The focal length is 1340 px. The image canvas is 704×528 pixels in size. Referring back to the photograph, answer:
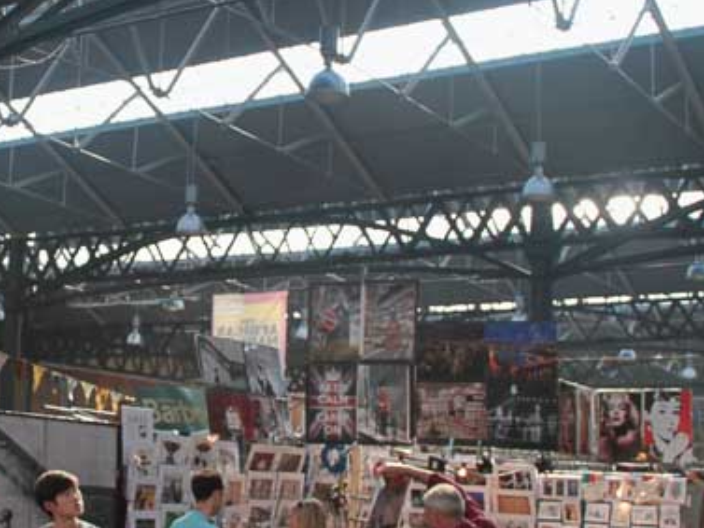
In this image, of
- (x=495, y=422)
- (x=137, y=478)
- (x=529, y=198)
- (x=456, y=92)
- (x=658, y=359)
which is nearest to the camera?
(x=137, y=478)

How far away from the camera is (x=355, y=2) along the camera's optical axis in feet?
63.2

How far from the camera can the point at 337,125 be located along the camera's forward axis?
2218cm

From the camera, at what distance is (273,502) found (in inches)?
379

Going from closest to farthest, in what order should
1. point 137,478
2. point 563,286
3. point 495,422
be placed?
1. point 137,478
2. point 495,422
3. point 563,286

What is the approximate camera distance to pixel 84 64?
2095 centimetres

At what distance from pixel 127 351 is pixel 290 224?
16.6 m

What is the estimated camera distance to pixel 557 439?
12027mm

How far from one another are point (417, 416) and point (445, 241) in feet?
41.6

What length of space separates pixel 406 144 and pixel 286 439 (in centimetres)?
1220

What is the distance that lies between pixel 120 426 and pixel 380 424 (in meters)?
2.51

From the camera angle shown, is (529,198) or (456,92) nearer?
(529,198)

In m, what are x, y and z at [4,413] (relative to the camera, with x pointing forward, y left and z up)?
(9.21, 2.43, -1.05)

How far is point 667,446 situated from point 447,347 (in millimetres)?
2386

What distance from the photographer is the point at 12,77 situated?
22.1 metres

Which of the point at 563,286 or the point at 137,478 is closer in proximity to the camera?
the point at 137,478

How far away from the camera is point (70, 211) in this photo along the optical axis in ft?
88.2

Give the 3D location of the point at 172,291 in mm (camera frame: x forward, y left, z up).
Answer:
(36000, 4823, -758)

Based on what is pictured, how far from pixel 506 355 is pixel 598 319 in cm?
2930

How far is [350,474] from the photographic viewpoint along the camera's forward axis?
10366 mm

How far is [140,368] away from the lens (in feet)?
134

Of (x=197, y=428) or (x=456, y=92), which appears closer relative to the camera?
(x=197, y=428)

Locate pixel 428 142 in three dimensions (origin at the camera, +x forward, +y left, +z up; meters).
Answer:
(22.28, -1.22, 1.98)
